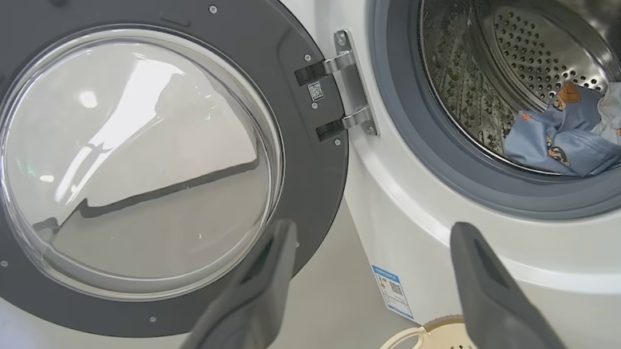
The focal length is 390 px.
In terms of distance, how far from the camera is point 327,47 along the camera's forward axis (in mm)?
473

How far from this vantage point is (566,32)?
521mm

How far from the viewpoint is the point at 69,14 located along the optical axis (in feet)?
1.240

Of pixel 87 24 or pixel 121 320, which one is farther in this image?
pixel 121 320

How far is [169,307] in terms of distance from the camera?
49.3 centimetres

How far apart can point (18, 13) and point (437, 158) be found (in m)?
0.430

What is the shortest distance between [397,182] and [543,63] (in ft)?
1.009

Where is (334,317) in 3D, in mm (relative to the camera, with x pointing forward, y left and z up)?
(768, -49, -280)

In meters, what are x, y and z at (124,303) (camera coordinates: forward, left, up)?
(0.472, 0.210, -0.147)

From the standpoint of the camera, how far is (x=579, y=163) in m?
0.356

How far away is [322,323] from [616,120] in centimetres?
60.7

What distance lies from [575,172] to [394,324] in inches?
17.65

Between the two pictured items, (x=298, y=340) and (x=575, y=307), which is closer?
(x=575, y=307)

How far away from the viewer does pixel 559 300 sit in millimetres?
380

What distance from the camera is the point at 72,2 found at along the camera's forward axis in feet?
1.231

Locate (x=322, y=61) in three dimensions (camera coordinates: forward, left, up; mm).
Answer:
(454, -15, 131)

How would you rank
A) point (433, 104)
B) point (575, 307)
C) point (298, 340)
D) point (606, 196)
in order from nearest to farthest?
point (606, 196) < point (575, 307) < point (433, 104) < point (298, 340)

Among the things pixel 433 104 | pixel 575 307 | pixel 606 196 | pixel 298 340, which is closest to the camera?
pixel 606 196

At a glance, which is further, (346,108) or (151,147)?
(346,108)

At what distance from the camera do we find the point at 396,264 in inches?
23.63

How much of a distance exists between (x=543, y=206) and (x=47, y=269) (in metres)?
0.514

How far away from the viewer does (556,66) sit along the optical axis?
1.787 ft

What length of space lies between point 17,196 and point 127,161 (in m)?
0.111
